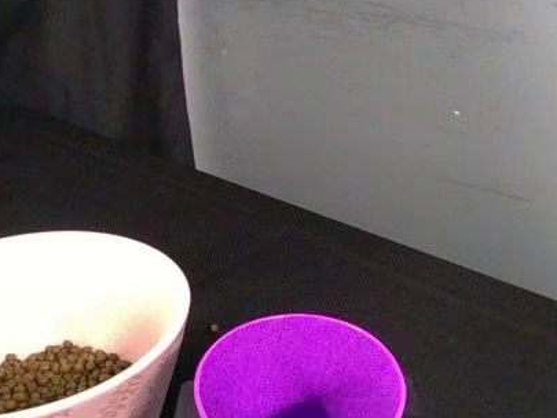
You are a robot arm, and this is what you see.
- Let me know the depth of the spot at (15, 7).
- about 78.9 centimeters
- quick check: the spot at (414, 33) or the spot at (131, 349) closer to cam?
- the spot at (131, 349)
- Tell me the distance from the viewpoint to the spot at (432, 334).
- about 34.7 centimeters
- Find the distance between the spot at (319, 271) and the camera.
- about 40.8 centimeters
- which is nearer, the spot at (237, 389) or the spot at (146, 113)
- the spot at (237, 389)
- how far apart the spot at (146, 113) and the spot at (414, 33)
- about 44.4 centimeters
